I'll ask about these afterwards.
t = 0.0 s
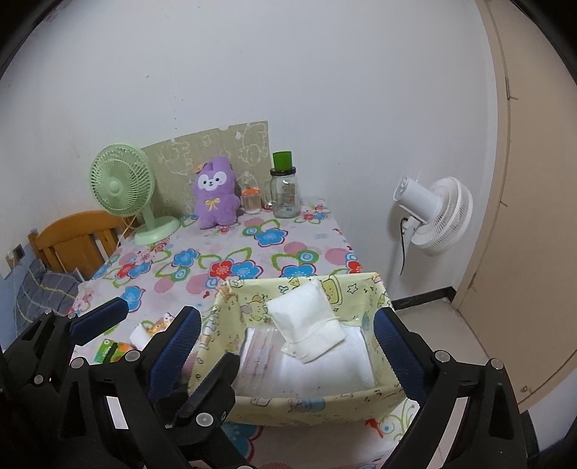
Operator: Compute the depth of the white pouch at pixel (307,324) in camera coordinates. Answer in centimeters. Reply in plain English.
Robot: Maybe 24.3cm.
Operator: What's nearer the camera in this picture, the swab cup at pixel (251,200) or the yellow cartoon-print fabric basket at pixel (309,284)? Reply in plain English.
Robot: That would be the yellow cartoon-print fabric basket.
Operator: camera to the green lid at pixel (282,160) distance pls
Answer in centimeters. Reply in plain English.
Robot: 55.4cm from the camera.
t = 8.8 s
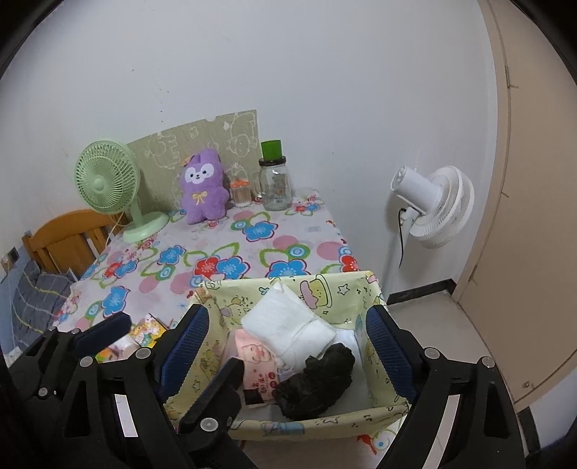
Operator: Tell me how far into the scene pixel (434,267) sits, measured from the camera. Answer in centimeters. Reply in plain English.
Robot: About 101.0cm.
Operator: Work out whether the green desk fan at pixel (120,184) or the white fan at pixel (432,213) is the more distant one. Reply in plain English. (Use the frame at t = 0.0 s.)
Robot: It's the white fan.
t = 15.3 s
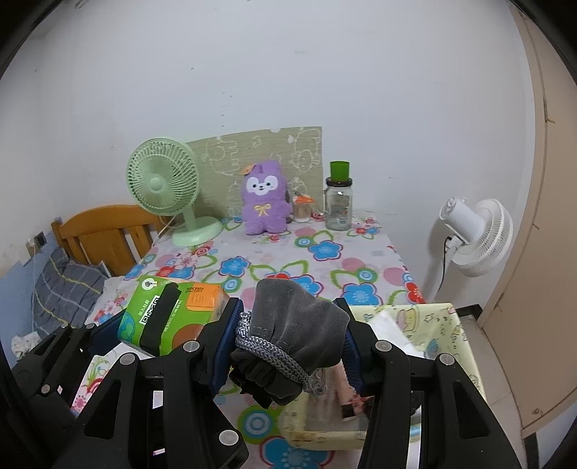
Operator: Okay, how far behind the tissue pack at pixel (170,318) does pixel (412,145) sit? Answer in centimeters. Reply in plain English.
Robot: 47.1cm, approximately.
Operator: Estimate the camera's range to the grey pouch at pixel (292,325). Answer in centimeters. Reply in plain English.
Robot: Somewhere near 9.2cm.
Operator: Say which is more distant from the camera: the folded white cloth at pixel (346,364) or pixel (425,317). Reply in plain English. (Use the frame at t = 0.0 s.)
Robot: Pixel (425,317) is the farther one.
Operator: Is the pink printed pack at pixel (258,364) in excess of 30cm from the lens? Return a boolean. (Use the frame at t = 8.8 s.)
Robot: false
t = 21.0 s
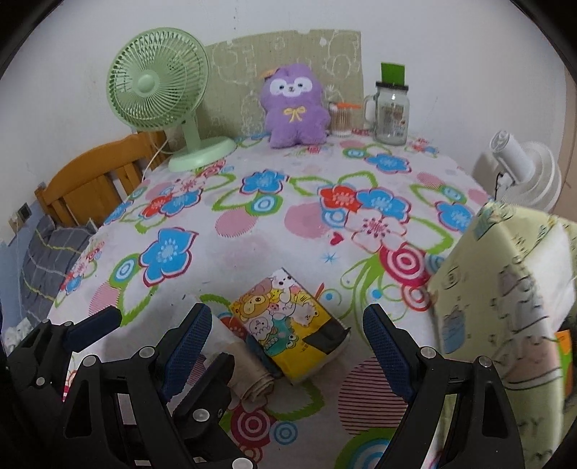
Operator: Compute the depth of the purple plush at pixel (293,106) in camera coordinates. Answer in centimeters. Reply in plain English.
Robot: The purple plush at pixel (293,106) sits about 37.9cm away.
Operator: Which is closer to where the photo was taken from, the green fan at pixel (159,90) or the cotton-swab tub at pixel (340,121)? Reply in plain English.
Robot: The green fan sits closer.
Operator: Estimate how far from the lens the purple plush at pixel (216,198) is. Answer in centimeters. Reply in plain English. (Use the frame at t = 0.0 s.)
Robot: The depth is 60.1cm.
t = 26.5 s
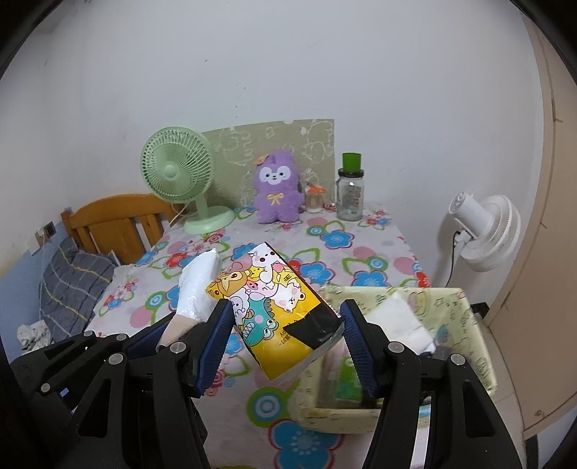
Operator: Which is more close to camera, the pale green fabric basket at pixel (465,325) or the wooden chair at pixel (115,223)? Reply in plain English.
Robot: The pale green fabric basket.
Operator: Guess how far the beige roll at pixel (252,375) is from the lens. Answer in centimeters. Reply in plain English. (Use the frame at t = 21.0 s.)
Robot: Approximately 12.0cm.
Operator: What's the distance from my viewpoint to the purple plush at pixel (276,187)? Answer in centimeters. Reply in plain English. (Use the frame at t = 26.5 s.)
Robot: 59.9cm or so.
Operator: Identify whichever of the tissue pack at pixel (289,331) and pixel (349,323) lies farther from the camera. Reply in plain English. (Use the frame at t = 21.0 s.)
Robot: It would be pixel (349,323).
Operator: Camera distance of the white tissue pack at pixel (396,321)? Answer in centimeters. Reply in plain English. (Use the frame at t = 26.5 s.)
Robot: 22.2cm, roughly.
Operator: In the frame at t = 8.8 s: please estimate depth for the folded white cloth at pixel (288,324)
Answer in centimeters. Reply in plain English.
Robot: Maybe 21.4cm.
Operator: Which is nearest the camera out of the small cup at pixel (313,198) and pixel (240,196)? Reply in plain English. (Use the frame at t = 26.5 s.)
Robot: The small cup at pixel (313,198), it seems.
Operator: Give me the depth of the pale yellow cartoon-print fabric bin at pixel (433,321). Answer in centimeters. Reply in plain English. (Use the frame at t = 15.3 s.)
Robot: The pale yellow cartoon-print fabric bin at pixel (433,321) sits about 23.1cm away.
